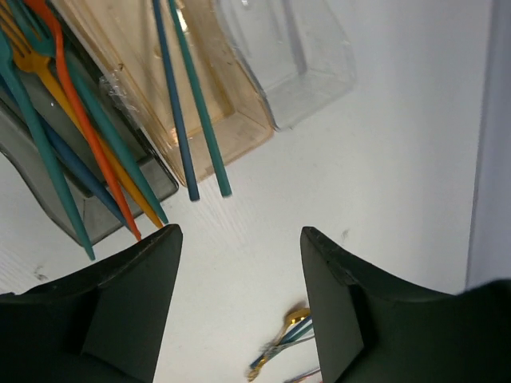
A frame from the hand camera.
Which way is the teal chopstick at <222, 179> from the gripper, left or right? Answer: left
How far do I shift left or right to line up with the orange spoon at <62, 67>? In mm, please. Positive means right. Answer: -110
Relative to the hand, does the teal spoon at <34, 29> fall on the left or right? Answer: left
